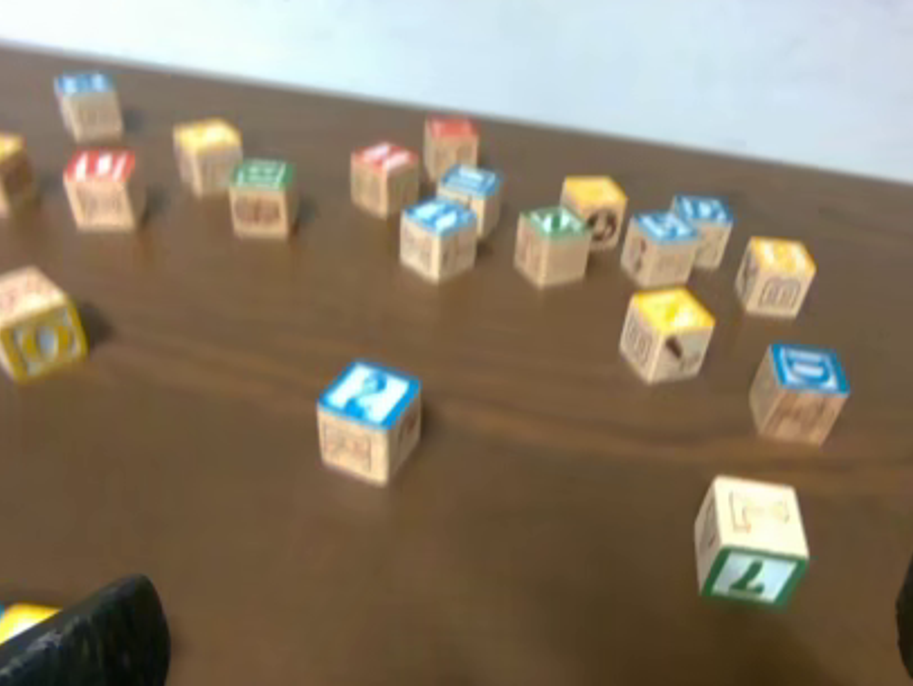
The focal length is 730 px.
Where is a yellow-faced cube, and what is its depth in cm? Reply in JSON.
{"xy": [19, 304], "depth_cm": 29.2}
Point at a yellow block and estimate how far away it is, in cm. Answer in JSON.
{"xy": [673, 311], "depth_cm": 34.0}
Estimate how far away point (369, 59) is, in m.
0.561
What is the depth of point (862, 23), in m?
0.506
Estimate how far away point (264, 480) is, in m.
0.278
